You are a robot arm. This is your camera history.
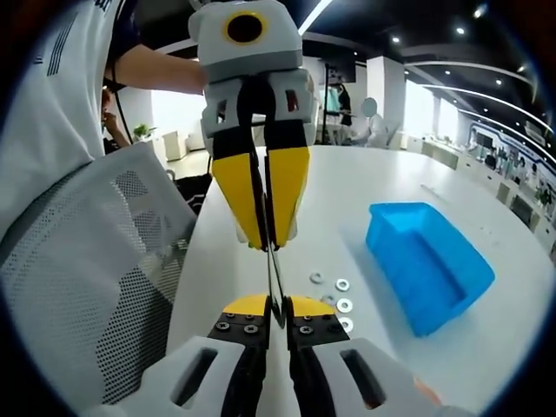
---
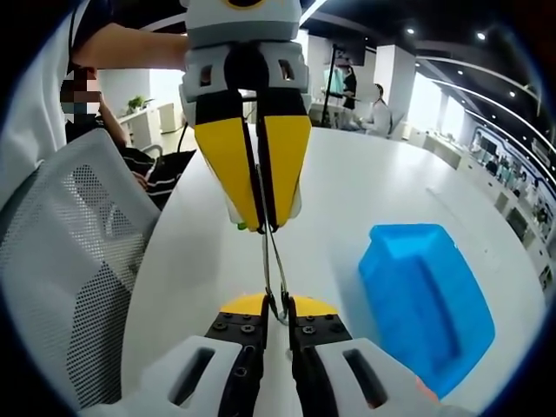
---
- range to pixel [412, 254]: 0.2 meters
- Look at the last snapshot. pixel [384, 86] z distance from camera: 2.7 meters
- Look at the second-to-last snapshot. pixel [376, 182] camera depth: 0.4 meters
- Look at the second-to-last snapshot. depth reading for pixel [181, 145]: 3.5 meters
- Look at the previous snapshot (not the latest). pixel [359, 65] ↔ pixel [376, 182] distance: 4.6 meters
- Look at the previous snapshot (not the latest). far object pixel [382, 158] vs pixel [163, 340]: Pixel [382, 158]
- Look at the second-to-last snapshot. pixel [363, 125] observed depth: 3.1 meters
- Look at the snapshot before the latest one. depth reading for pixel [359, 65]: 3.0 meters
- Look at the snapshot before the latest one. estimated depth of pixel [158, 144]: 2.6 meters
